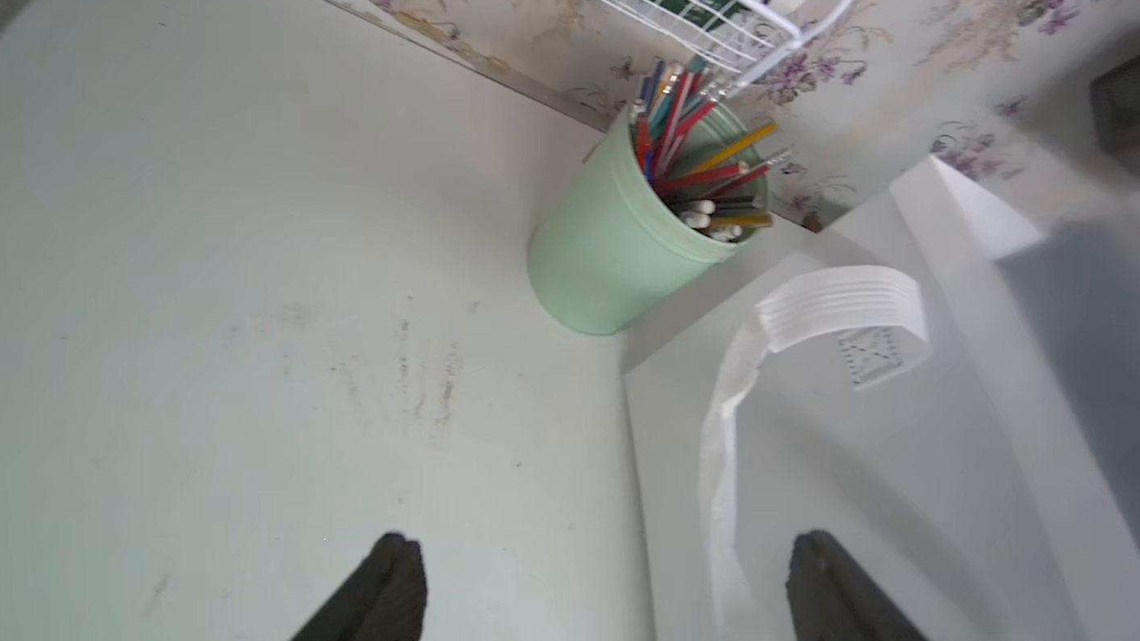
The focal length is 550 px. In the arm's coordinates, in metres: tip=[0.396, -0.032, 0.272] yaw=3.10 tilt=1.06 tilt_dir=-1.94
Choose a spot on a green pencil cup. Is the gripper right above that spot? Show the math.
Green pencil cup: pixel (609, 249)
Where the gripper would land: (371, 564)
Gap right in the image ≈ 0.090 m
Gap up in the image ≈ 0.158 m
Image right, in the arm's axes = (cos(yaw), sin(yaw)) = (cos(3.10), sin(3.10)) = (-0.999, 0.042)
Image up, in the arm's axes = (-sin(yaw), cos(yaw)) = (-0.042, -0.999)
Move = gap right · image right + gap up · image up = 0.090 · (-0.999, 0.042) + 0.158 · (-0.042, -0.999) = (-0.097, -0.154) m
Goal = tip + move = (0.396, -0.032) + (-0.097, -0.154) = (0.299, -0.186) m
Length of the move = √((-0.097)² + (-0.154)²) = 0.182 m
Lined up (within 0.02 m)? 0.182 ≥ 0.02, so no
